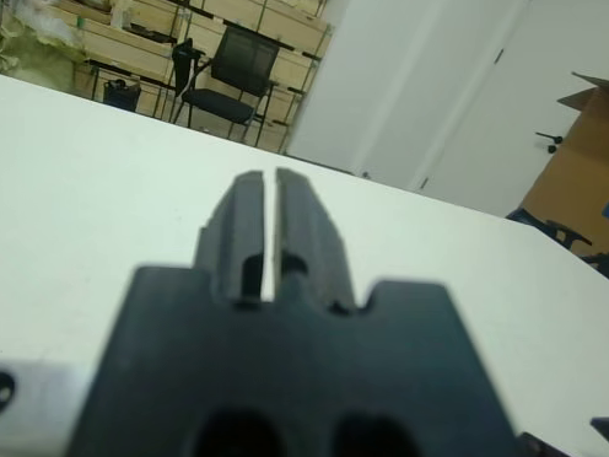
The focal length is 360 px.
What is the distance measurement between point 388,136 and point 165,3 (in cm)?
198.3

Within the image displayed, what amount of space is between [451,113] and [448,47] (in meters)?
0.490

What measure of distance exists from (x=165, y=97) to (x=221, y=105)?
26.51 inches

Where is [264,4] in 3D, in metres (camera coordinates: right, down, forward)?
(-0.290, -1.657, 2.569)

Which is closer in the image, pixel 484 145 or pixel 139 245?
pixel 139 245

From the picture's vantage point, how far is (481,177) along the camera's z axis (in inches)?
104.09

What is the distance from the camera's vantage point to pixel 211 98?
7.348ft

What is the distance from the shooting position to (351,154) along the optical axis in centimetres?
308.0

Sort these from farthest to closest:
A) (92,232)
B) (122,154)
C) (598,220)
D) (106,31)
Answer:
(106,31) → (598,220) → (122,154) → (92,232)

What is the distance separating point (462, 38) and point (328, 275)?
125.94 inches

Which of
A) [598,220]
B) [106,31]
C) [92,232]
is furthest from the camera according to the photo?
[106,31]

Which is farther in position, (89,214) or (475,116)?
(475,116)

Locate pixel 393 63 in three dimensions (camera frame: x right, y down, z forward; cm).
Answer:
(67.9, -126.6, 279.0)

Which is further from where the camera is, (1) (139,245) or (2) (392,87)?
(2) (392,87)

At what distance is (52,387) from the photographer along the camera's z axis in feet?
0.180

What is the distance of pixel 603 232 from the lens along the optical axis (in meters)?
1.669

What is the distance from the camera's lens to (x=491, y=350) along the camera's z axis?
363 mm

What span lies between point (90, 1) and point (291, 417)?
307.5 cm

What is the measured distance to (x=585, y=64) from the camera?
2.167 m

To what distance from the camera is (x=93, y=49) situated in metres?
2.333

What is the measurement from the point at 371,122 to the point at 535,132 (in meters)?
1.100

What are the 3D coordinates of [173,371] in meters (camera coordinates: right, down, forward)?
(-0.018, 0.019, 0.048)

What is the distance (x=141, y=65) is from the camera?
2463 mm
